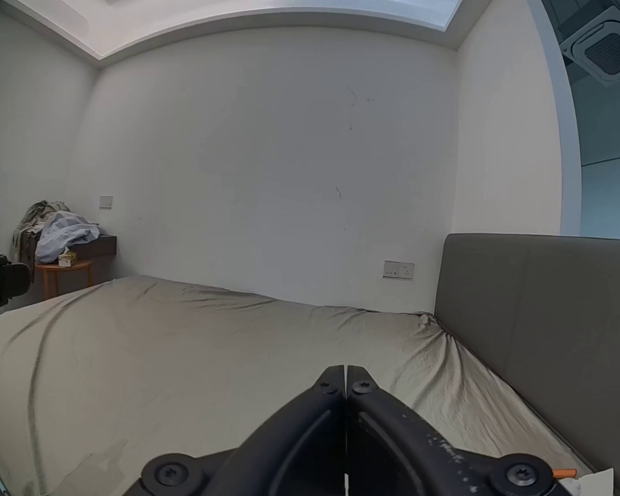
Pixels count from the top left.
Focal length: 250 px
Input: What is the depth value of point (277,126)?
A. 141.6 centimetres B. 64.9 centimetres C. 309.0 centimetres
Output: A.
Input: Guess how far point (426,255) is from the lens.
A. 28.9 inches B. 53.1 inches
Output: B.
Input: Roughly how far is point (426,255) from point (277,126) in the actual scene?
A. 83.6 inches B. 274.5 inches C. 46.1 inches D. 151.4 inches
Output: C.
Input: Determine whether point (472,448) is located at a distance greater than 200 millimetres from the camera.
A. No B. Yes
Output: B.
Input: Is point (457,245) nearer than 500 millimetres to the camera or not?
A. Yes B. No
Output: B.
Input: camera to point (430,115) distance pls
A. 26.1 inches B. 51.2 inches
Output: B.
